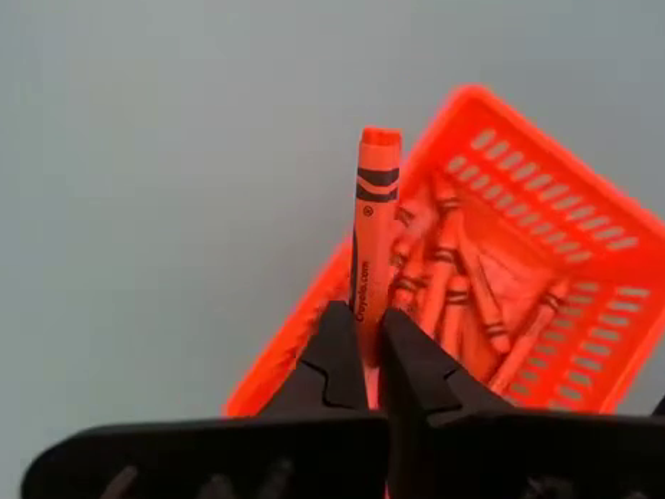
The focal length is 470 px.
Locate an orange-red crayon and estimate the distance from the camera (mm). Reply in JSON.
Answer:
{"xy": [372, 206], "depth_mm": 93}

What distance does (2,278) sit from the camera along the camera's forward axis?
20.2 centimetres

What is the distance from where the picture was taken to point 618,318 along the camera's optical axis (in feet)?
0.621

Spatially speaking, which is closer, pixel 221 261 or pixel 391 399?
pixel 391 399

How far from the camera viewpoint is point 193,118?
8.65 inches

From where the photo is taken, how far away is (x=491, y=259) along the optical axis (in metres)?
0.224

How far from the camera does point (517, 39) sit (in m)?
0.240

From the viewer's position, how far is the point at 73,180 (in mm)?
211

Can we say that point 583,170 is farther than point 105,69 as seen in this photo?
No

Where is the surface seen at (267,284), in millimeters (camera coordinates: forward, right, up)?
(214, -30, -16)

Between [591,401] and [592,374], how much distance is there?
0.040 ft

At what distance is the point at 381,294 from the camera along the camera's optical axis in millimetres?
96

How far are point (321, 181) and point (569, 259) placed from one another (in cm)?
12.2

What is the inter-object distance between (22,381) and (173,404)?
0.066 meters

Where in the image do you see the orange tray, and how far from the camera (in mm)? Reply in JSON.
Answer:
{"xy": [642, 249], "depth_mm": 186}

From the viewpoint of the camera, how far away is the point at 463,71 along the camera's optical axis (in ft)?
0.773

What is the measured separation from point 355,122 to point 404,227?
0.056m

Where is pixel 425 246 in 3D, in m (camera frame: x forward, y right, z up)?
(0.220, 0.043, 0.001)
